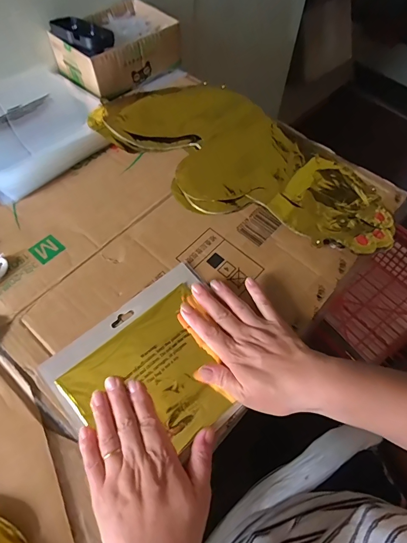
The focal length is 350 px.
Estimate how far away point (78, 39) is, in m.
0.529
